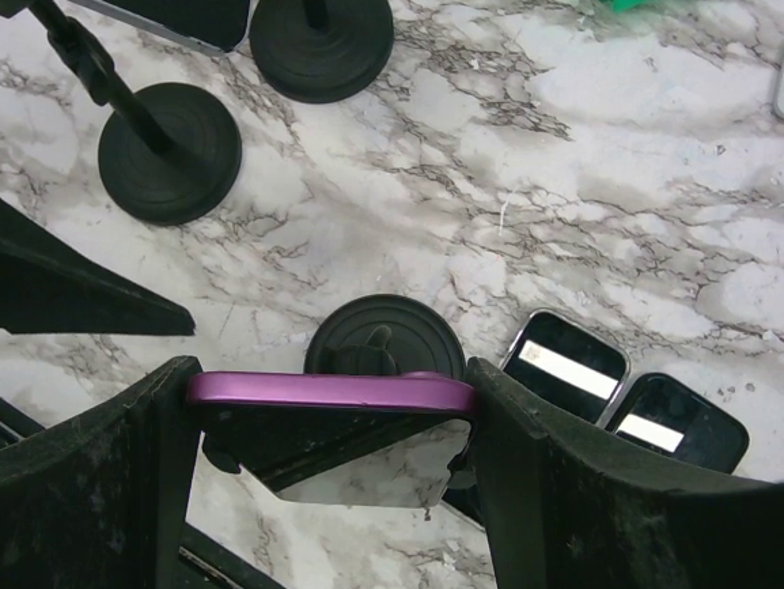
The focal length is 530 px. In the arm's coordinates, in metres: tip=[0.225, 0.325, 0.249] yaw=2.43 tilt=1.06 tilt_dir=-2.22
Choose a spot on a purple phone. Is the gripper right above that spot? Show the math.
Purple phone: pixel (351, 441)
Spot straight below the gripper: (332, 373)
Offset right in the image ≈ 0.007 m
Offset up in the image ≈ -0.017 m
Image right, in the arm's axes = (cos(yaw), sin(yaw)) = (cos(2.43), sin(2.43)) = (-0.757, 0.653)
Image up, in the arm's axes = (-sin(yaw), cos(yaw)) = (-0.653, -0.757)
Move = offset right · image right + offset up · image up = 0.007 · (-0.757, 0.653) + (-0.017) · (-0.653, -0.757) = (0.006, 0.017) m
New position = tip + move = (0.225, 0.325) + (0.006, 0.017) = (0.231, 0.342) m
Distance to move = √(0.006² + 0.017²) = 0.018 m
Lined up (within 0.02 m)? 0.018 < 0.02, so yes
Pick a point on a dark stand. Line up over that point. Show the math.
Dark stand: pixel (319, 27)
Spot straight below the gripper: (332, 373)
Offset right in the image ≈ -0.039 m
Offset up in the image ≈ 0.269 m
Image right, in the arm's axes = (cos(yaw), sin(yaw)) = (cos(2.43), sin(2.43)) = (-0.757, 0.653)
Image up, in the arm's axes = (-sin(yaw), cos(yaw)) = (-0.653, -0.757)
Move = offset right · image right + offset up · image up = -0.039 · (-0.757, 0.653) + 0.269 · (-0.653, -0.757) = (-0.146, -0.229) m
New position = tip + move = (0.225, 0.325) + (-0.146, -0.229) = (0.079, 0.096) m
Distance to move = √((-0.146)² + (-0.229)²) = 0.272 m
Already lined up (within 0.02 m)? 0.272 ≥ 0.02, so no
